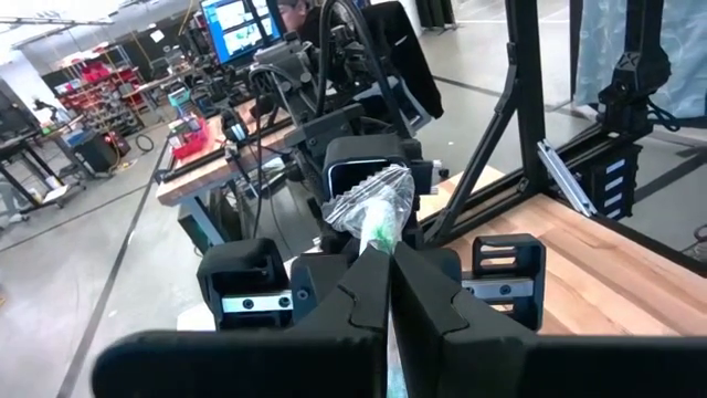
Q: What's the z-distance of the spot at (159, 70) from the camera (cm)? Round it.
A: 489 centimetres
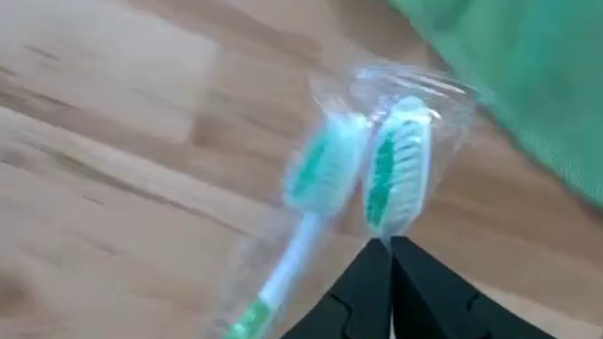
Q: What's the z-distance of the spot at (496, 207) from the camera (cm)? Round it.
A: 13 centimetres
